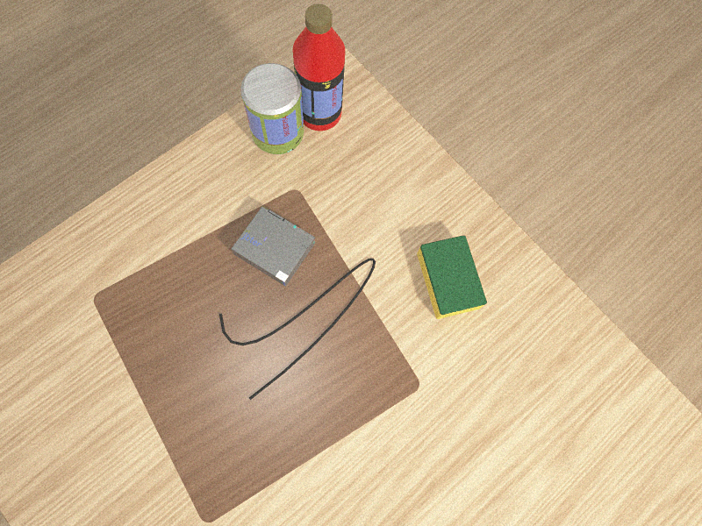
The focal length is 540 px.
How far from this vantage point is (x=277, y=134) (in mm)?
705

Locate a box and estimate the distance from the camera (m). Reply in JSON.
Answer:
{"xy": [274, 245], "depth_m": 0.695}

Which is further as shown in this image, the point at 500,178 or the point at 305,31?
the point at 500,178

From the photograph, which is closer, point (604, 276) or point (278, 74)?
point (278, 74)

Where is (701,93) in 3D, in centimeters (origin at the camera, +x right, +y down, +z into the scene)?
(101.5, -49.1, 156.8)

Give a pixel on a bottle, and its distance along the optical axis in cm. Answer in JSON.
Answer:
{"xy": [319, 69], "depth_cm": 64.4}

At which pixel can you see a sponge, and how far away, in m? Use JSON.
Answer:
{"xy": [451, 277], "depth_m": 0.686}

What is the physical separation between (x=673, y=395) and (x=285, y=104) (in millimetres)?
611

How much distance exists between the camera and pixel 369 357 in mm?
686

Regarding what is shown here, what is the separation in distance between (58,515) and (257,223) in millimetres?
411

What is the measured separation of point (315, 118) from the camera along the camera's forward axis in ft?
2.445

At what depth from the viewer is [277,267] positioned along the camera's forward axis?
686mm

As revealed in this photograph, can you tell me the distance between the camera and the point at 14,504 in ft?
2.034

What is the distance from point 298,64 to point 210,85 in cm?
94.4

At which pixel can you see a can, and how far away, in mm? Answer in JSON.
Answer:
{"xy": [274, 108], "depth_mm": 658}

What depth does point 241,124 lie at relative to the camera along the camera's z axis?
30.43 inches

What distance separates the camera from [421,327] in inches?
27.60

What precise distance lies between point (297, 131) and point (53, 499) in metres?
0.533

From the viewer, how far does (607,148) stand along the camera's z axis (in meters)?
1.501

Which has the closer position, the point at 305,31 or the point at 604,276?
the point at 305,31

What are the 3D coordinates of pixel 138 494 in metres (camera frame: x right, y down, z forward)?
(-0.247, 0.269, 0.629)
